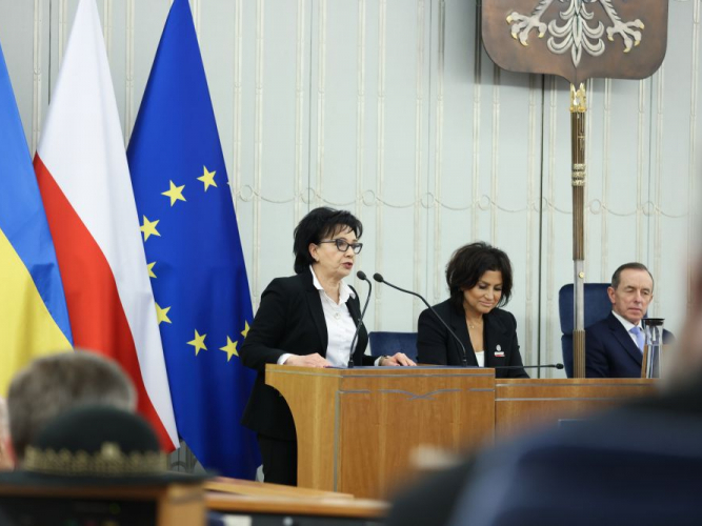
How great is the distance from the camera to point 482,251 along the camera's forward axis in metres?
10.9

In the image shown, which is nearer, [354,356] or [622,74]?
[354,356]

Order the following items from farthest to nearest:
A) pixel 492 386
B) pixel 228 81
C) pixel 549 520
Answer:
pixel 228 81
pixel 492 386
pixel 549 520

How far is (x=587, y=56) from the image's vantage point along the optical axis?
46.1 ft

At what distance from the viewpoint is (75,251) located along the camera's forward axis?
10467 mm

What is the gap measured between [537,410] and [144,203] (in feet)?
10.2

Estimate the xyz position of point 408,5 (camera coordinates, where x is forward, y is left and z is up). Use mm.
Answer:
(13610, -360, 1600)

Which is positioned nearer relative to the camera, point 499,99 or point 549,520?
point 549,520

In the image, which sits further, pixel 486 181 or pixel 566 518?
pixel 486 181

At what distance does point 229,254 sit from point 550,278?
3107 millimetres

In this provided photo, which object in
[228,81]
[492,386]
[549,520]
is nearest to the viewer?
[549,520]

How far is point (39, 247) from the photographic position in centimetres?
1003

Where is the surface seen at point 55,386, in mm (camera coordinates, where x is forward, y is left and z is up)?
(2771, 375, -157)

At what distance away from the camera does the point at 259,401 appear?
959 cm

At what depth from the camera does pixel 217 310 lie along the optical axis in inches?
448

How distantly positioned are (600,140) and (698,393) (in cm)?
1310

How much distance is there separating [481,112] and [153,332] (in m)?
3.75

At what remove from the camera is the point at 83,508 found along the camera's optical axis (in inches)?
93.0

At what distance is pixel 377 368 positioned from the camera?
8.25 meters

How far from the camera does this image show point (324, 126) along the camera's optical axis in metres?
13.1

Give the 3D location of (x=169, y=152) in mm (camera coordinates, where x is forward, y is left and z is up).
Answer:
(11409, 944, 579)

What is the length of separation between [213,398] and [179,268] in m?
0.69

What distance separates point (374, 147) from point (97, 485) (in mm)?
11120
